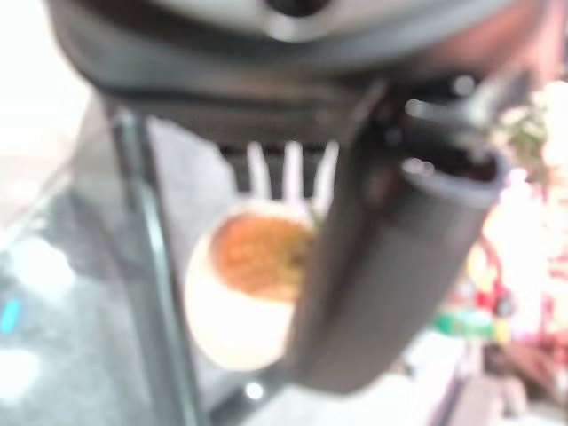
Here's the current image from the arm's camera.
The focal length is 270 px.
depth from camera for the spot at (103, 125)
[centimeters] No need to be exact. 25 centimeters
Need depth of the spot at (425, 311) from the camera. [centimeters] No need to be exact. 6 centimeters
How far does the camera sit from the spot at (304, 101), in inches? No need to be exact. 2 inches
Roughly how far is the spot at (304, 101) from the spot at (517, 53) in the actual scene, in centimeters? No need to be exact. 4 centimeters
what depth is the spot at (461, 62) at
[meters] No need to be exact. 0.04 meters
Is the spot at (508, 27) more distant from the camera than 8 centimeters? No
